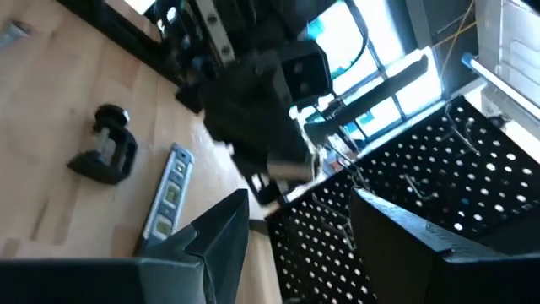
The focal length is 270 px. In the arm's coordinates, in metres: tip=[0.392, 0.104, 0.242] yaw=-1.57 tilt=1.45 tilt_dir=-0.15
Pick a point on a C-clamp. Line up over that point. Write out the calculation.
C-clamp: at (105, 152)
Going straight down, the gripper lands: below the picture
Offset right in the picture ≈ -0.063 m
Offset up in the picture ≈ 0.209 m
Picture right, in the arm's axes = (cos(yaw), sin(yaw)) = (cos(-1.57), sin(-1.57)) = (0.001, -1.000)
Picture up, in the arm's axes = (-sin(yaw), cos(yaw)) = (1.000, 0.001)
Move = offset right × picture right + offset up × picture up = -0.063 × (0.001, -1.000) + 0.209 × (1.000, 0.001) = (0.209, 0.063) m
New position = tip + move = (0.392, 0.104) + (0.209, 0.063) = (0.601, 0.167) m
Distance to move = √(0.209² + 0.063²) = 0.218 m
Lined up already (within 0.02 m)? 0.218 ≥ 0.02, so no
